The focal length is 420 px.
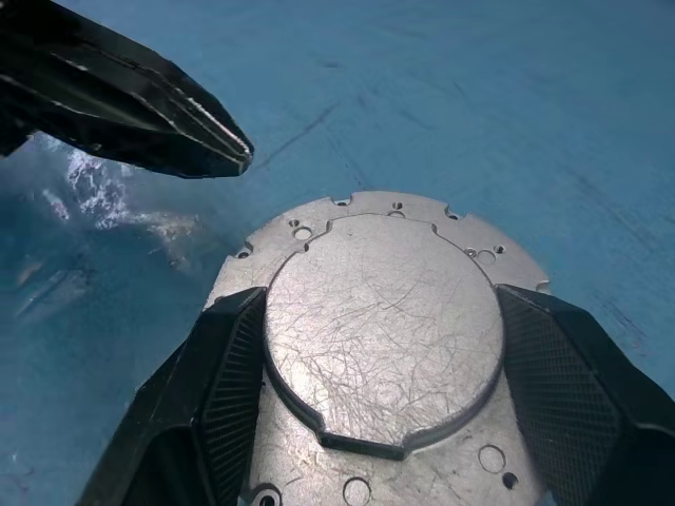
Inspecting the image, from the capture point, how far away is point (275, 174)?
18.7cm

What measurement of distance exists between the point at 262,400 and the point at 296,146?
5.44 inches

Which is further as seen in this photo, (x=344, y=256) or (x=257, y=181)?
(x=257, y=181)

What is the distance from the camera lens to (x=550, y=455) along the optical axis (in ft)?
0.243

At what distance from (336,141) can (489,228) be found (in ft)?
0.344

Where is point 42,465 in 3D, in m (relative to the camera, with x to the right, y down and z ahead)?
(-0.079, 0.058, 0.112)

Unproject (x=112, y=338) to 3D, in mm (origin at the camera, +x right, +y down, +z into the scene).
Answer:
(-73, 29, 137)

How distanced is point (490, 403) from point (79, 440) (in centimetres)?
11.1

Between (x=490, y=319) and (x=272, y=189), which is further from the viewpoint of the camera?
(x=272, y=189)

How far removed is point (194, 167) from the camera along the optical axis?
4.46 inches

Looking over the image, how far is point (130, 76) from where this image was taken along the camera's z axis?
10.2cm

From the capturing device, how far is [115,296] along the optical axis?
0.147 meters

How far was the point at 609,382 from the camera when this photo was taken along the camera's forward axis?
0.206 ft

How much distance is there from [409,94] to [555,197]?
0.097 metres

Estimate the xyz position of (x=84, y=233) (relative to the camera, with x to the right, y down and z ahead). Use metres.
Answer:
(-0.098, -0.008, 0.164)

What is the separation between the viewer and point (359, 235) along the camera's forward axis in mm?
110

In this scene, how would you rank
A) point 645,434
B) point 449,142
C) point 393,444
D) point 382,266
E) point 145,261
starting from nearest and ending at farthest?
point 645,434, point 393,444, point 382,266, point 145,261, point 449,142

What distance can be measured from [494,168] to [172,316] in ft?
0.491

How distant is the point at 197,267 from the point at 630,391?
0.134m

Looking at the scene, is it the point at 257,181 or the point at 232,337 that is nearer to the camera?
the point at 232,337

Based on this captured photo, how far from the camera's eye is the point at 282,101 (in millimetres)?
220

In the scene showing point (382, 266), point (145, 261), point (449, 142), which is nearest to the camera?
point (382, 266)

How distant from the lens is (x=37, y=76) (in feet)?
0.318
